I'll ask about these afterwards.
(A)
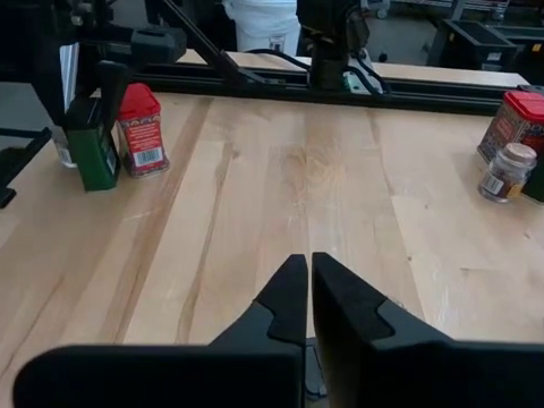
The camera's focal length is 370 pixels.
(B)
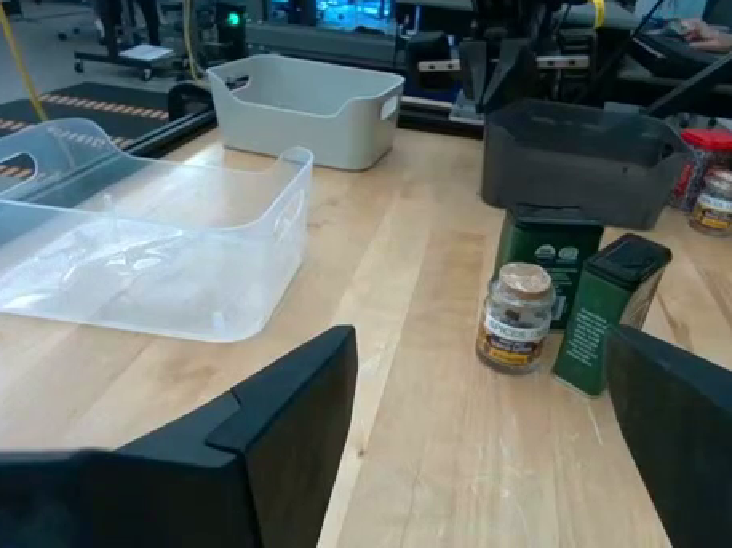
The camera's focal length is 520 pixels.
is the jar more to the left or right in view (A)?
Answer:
Right.
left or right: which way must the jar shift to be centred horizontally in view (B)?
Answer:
Left.
